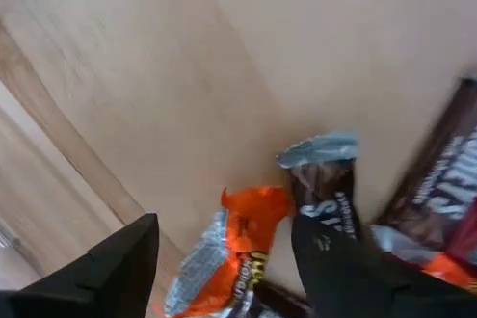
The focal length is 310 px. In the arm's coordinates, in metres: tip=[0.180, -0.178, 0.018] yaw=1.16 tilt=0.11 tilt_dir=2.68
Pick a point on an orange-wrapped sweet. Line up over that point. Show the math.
Orange-wrapped sweet: pixel (227, 254)
Where the gripper would land: (226, 217)
Error right in the picture: about 0.001 m
Error up in the picture: about -0.015 m
Picture right, in the arm's axes = (cos(yaw), sin(yaw)) = (cos(1.16), sin(1.16)) = (0.399, 0.917)
Picture up, in the arm's axes = (-sin(yaw), cos(yaw)) = (-0.917, 0.399)
Move = error right * picture right + error up * picture up = 0.001 * (0.399, 0.917) + (-0.015) * (-0.917, 0.399) = (0.014, -0.005) m
Goal = tip + move = (0.180, -0.178) + (0.014, -0.005) = (0.194, -0.183) m
Distance to move = sqrt(0.014^2 + (-0.005)^2) = 0.015 m
Lined up before moving (within 0.02 m)? 0.015 < 0.02, so yes
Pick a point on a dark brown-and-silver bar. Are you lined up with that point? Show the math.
Dark brown-and-silver bar: pixel (324, 194)
Where the gripper would land: (226, 217)
Error right in the picture: about 0.041 m
Error up in the picture: about 0.007 m
Picture right, in the arm's axes = (cos(yaw), sin(yaw)) = (cos(1.16), sin(1.16)) = (0.399, 0.917)
Picture up, in the arm's axes = (-sin(yaw), cos(yaw)) = (-0.917, 0.399)
Move = error right * picture right + error up * picture up = 0.041 * (0.399, 0.917) + 0.007 * (-0.917, 0.399) = (0.010, 0.040) m
Goal = tip + move = (0.180, -0.178) + (0.010, 0.040) = (0.190, -0.138) m
Distance to move = sqrt(0.010^2 + 0.040^2) = 0.041 m
Lined up (within 0.02 m)? 0.041 >= 0.02, so no
